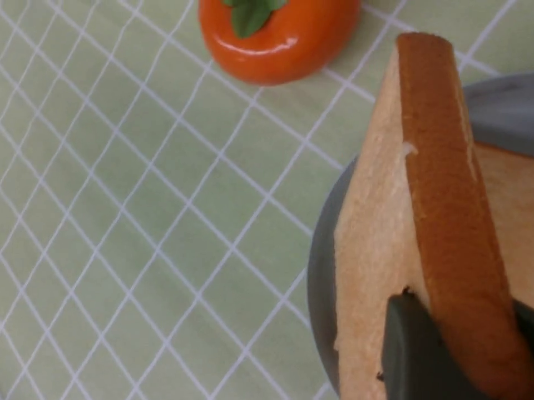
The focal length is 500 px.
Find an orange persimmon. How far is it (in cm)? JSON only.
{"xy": [302, 36], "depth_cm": 26.5}
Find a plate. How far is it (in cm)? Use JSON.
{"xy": [530, 109], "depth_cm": 23.5}
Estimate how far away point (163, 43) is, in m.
0.387
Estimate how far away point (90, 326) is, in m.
0.385
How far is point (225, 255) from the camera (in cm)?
32.7
